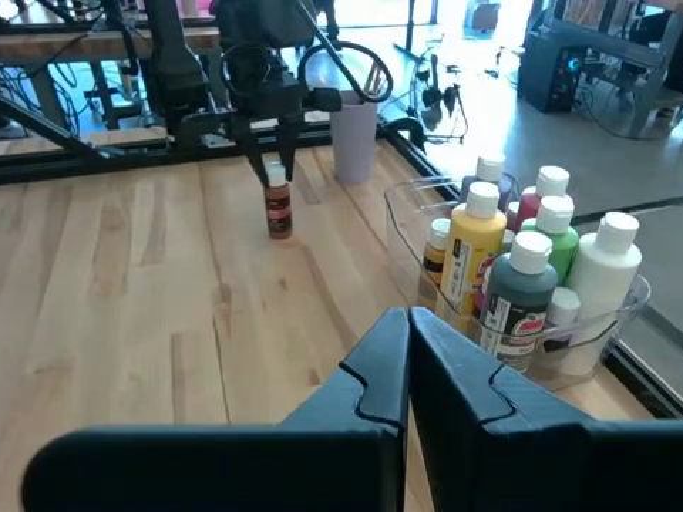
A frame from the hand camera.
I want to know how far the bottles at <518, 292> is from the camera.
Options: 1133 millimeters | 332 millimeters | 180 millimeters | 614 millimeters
332 millimeters
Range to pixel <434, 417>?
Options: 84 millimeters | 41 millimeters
84 millimeters
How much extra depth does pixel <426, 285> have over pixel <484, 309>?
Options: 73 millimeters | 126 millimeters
126 millimeters
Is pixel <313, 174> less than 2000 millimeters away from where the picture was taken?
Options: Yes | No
Yes
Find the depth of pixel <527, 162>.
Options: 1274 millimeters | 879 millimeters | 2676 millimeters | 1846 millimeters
2676 millimeters
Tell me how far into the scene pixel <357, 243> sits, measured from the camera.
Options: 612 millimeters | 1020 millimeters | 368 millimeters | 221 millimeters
612 millimeters
